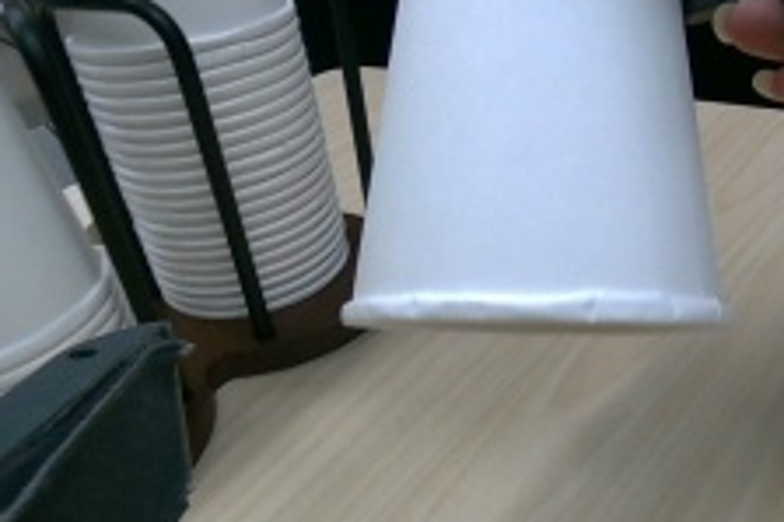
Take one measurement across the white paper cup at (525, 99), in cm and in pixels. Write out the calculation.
Physical size: about 5.6 cm
Endpoints: (386, 99), (691, 99)
Size in the image = 691 - 386 = 305 px
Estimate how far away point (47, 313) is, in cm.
20.1
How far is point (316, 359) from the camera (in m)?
0.27
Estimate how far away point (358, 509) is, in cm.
21.3
